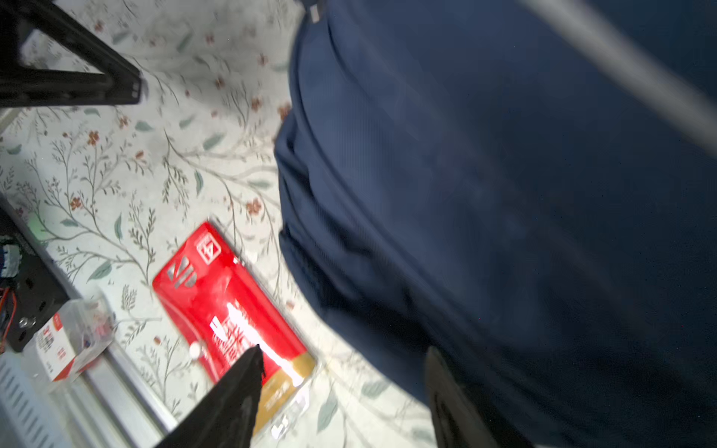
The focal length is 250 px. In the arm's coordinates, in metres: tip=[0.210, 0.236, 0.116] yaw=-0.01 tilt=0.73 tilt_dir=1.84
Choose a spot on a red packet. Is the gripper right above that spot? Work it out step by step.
Red packet: pixel (225, 316)
Going straight down, the gripper lands at: (365, 333)
Gap right in the picture: about -0.127 m
Gap up in the picture: about 0.000 m
Picture right, in the arm's axes = (cos(yaw), sin(yaw)) = (cos(-0.01), sin(-0.01)) = (1.000, -0.010)
Picture up, in the arm's axes = (-sin(yaw), cos(yaw)) = (0.010, 1.000)
Move = gap right * picture right + gap up * picture up = -0.127 * (1.000, -0.010) + 0.000 * (0.010, 1.000) = (-0.127, 0.001) m
Goal = tip + move = (0.210, 0.236) + (-0.127, 0.001) = (0.083, 0.237) m
Length of the move = sqrt((-0.127)^2 + 0.001^2) = 0.127 m
Lined up (within 0.02 m)? 0.127 >= 0.02, so no
